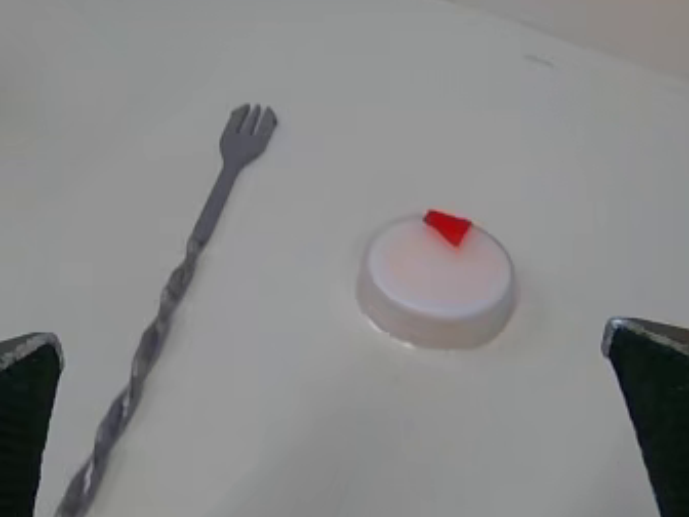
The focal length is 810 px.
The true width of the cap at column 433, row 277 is 4 cm.
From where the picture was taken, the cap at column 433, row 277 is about 19 cm away.
